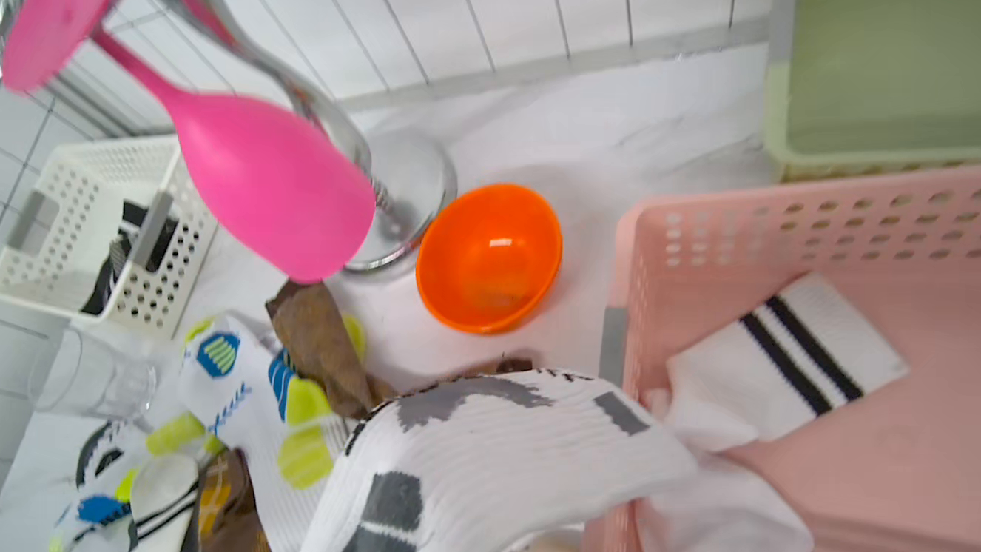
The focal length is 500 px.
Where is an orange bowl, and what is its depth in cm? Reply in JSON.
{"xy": [488, 260], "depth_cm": 39.8}
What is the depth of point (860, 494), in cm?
27.3
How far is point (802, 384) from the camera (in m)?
0.294
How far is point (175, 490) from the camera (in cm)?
46.0
